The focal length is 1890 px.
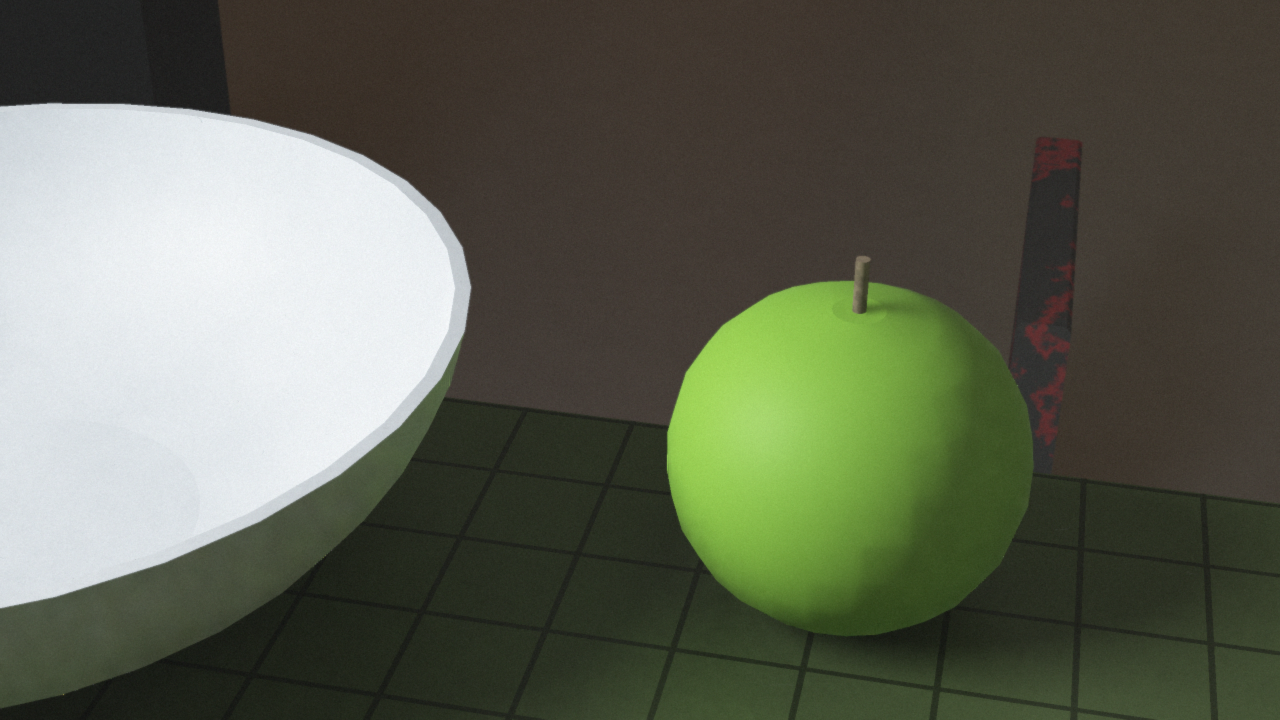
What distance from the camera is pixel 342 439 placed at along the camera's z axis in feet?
1.238

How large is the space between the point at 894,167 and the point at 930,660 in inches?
82.12

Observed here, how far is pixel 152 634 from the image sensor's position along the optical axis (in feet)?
0.966

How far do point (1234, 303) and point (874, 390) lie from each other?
1.885 metres

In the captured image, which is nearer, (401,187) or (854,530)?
(854,530)

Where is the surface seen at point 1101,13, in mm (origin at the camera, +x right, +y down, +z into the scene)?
(699, -525, 2861)

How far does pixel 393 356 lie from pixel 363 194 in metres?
0.041

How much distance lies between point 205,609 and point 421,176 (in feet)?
6.858

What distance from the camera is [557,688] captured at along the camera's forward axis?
13.29 inches

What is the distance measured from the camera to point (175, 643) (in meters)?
0.305

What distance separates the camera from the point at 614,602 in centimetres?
35.9

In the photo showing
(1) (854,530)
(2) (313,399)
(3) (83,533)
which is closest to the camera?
(1) (854,530)

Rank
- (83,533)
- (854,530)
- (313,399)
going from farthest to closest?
(313,399)
(83,533)
(854,530)

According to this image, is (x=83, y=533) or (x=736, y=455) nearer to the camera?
(x=736, y=455)

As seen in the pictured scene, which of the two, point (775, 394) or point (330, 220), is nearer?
point (775, 394)

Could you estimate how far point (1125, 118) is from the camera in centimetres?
252.7

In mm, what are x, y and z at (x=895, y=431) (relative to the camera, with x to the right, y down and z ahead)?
(43, 12, 315)

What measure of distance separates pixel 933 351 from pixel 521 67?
238.8cm

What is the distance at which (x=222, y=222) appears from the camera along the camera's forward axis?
0.423 metres

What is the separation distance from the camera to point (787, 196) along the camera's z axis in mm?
2319

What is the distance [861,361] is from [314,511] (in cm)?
9.4

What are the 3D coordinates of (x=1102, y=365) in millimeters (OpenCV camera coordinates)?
(485, 6, 1980)

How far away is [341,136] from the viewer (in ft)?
8.080
